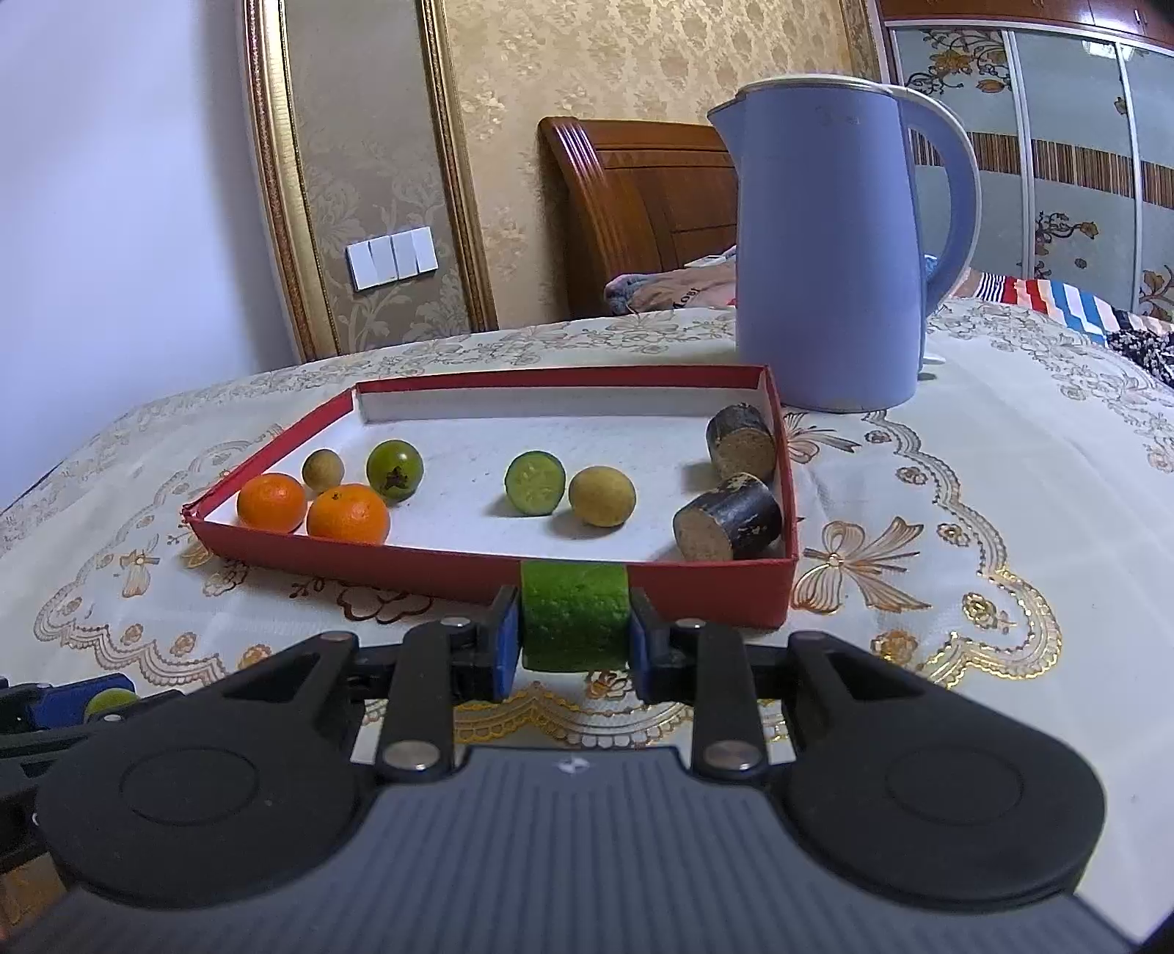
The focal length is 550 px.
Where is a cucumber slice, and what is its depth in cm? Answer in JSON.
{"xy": [534, 483], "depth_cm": 27.2}
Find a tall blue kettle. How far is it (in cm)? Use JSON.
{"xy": [830, 250], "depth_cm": 30.9}
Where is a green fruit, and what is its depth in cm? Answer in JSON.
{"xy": [395, 470], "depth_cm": 30.1}
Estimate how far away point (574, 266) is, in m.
1.220
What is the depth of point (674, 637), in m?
0.103
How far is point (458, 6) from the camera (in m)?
0.867
